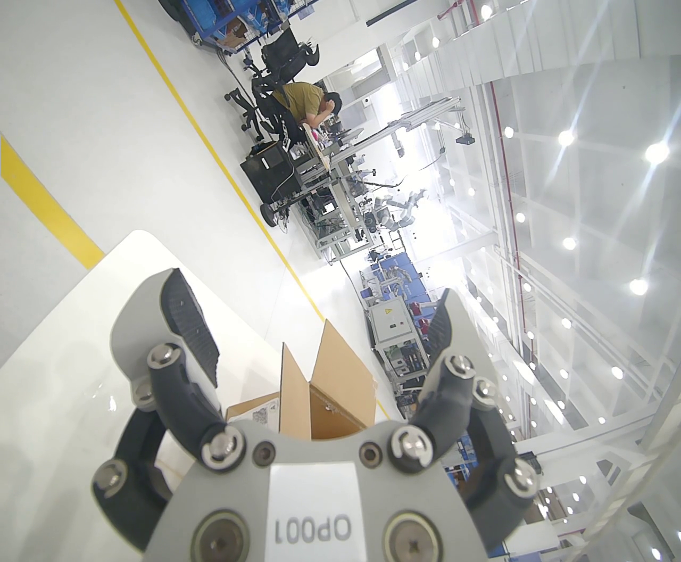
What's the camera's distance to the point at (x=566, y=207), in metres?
About 3.604 m from the camera.

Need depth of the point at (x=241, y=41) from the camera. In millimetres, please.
Depth: 3115 mm.

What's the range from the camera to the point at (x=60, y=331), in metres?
Looks like 0.264 m.

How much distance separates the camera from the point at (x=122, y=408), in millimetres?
The depth is 290 mm.

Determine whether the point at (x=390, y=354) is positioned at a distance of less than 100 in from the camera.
Nope

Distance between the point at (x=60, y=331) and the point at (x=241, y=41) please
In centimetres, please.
Looks like 427.4 cm.

